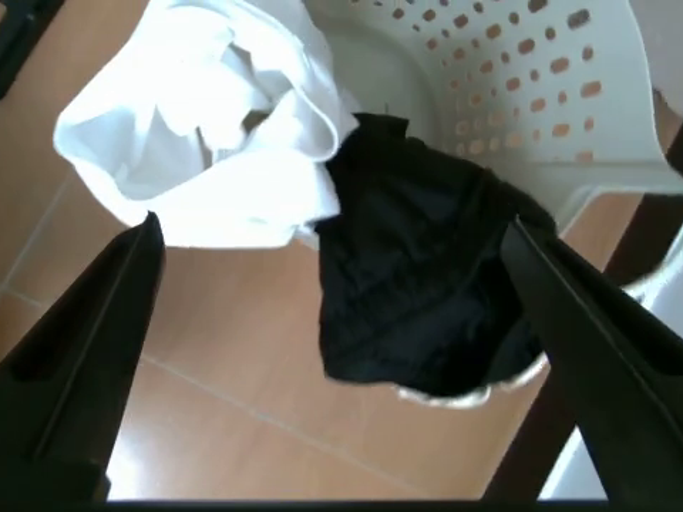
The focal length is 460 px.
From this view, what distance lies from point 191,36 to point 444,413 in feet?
2.200

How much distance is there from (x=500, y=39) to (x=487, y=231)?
0.348 metres

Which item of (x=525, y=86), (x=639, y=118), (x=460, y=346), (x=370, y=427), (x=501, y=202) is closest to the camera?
(x=501, y=202)

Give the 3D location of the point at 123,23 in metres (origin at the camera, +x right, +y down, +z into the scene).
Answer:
(-0.293, -0.313, 0.597)

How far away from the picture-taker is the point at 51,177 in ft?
1.922

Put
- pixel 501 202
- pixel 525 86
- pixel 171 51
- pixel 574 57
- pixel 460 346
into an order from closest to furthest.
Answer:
pixel 171 51, pixel 501 202, pixel 460 346, pixel 574 57, pixel 525 86

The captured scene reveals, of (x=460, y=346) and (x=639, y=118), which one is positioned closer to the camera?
(x=460, y=346)

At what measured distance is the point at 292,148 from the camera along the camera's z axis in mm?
318

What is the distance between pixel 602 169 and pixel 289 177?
326 mm

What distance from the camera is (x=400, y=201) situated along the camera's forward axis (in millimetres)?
371

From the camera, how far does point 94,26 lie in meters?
0.588

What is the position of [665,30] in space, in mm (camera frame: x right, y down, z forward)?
(489, -343, 746)

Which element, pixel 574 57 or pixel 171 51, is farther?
pixel 574 57

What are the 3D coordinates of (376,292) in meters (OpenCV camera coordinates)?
(0.027, 0.028, 0.367)

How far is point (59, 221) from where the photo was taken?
1.941 ft

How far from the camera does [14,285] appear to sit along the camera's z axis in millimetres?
582

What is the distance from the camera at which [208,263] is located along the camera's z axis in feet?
2.129

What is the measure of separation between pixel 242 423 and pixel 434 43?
607 millimetres

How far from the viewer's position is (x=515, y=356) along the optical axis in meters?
0.379

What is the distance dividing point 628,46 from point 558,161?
0.399ft

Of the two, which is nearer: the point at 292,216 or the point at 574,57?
the point at 292,216

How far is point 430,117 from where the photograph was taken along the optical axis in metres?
0.689

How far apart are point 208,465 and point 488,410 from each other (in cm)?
45.9
